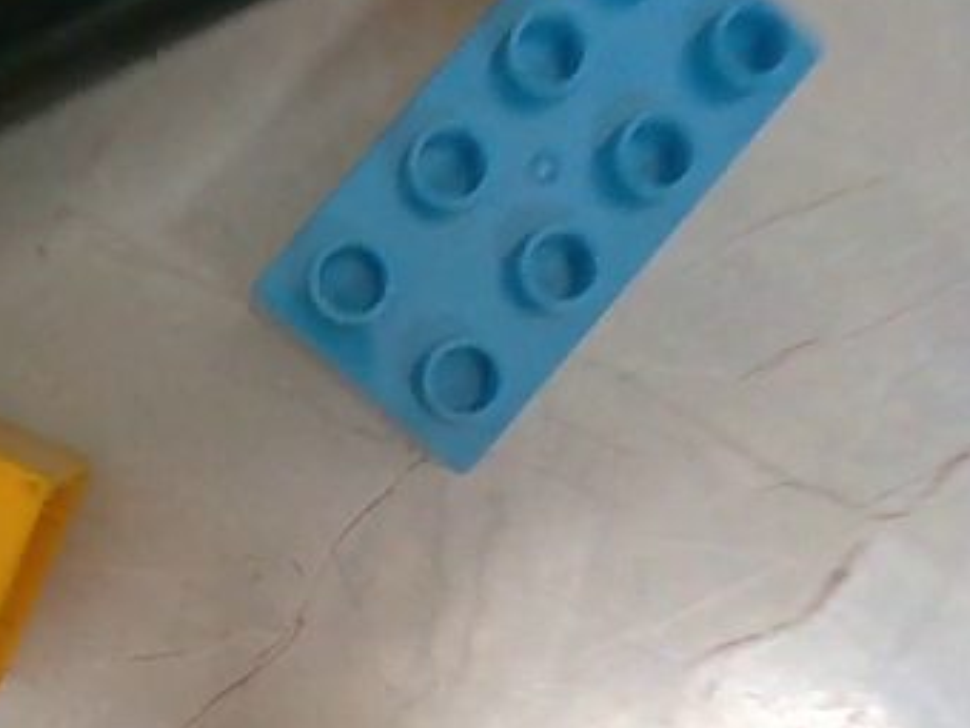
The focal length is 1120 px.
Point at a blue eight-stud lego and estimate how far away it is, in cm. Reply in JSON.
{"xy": [543, 149], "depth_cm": 12.2}
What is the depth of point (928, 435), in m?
0.152
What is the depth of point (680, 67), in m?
0.123
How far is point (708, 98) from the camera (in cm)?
12.4
